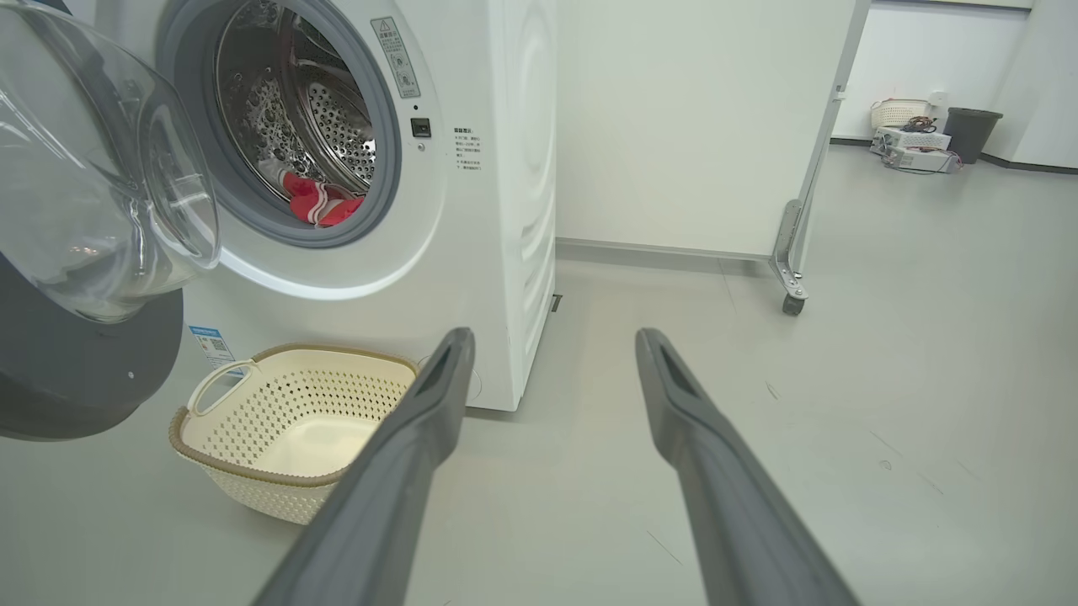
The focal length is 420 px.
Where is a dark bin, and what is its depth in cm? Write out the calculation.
Pixel: (973, 130)
Edges: (946, 119), (986, 141)
Span in the image = √((986 − 946)² + (141 − 119)²) = 46 px
Physical span ≈ 24.9 cm
Depth = focal length × physical span ÷ span in the image = 420 × 24.9 ÷ 46 = 227.3 cm
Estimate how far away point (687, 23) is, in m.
0.84
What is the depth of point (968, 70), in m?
2.23
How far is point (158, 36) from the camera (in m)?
0.46
